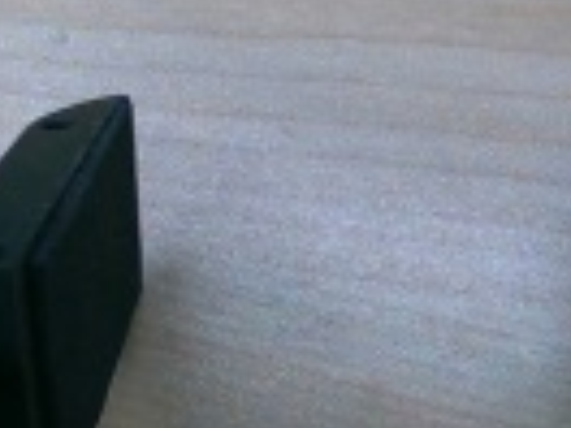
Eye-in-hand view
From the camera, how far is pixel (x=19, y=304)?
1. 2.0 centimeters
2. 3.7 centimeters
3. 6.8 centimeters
3
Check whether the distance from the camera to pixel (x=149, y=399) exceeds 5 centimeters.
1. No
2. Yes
2
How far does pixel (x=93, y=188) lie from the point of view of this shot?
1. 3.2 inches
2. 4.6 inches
1
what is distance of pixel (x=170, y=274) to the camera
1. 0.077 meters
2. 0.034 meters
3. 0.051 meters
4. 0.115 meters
4
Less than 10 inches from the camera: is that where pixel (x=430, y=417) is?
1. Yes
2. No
1
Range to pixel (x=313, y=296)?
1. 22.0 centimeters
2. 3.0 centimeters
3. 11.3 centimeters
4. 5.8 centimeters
3
